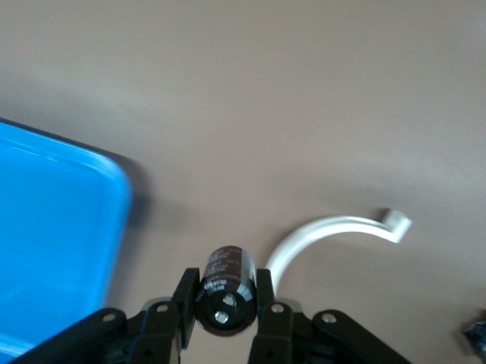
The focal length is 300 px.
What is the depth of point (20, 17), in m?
0.272
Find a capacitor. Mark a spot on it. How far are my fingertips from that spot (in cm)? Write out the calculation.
Where the fingertips would meet: pixel (226, 296), depth ≈ 16.4 cm
Capacitor: pixel (226, 295), depth ≈ 12.9 cm
Ahead = object depth − fingertip depth = 12.9 − 16.4 = -3.5 cm
Right of the fingertips ≈ 0.2 cm
Down from the fingertips ≈ -1.4 cm
Distance = √(ahead² + right² + down²) = √((-3.5)² + 0.2² + (-1.4)²) = 3.8 cm
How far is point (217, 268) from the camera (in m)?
0.142
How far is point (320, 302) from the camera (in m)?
0.300
